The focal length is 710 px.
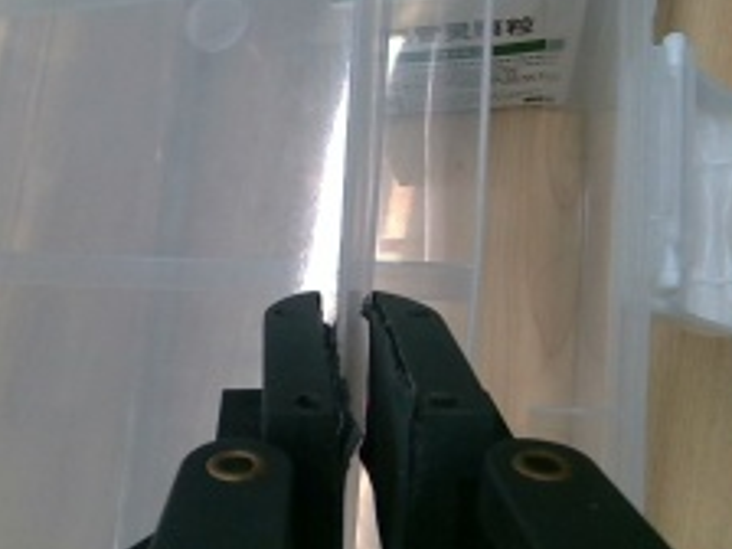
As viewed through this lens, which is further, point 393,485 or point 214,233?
point 214,233

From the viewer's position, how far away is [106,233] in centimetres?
19.6

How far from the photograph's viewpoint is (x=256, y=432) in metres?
0.09

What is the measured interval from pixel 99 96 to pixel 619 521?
189 millimetres

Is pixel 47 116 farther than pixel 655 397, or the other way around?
pixel 655 397

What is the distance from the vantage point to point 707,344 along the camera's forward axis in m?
0.26

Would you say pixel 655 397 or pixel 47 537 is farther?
pixel 655 397

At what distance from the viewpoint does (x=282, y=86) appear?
19.8cm

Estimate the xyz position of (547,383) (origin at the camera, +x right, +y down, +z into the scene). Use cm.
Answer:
(6.3, 3.9, 26.2)

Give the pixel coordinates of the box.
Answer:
[341, 168]

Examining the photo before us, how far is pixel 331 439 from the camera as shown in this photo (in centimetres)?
8.2

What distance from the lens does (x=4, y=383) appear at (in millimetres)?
191

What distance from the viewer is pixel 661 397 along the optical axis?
253 mm

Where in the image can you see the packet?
(485, 47)

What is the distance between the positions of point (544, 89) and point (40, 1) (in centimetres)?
17.5

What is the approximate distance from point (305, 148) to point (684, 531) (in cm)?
17.6

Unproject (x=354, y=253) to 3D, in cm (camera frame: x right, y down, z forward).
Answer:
(-0.3, -0.4, 13.8)

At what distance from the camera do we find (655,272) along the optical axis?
17.0cm

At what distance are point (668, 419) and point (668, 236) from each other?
10.4 cm
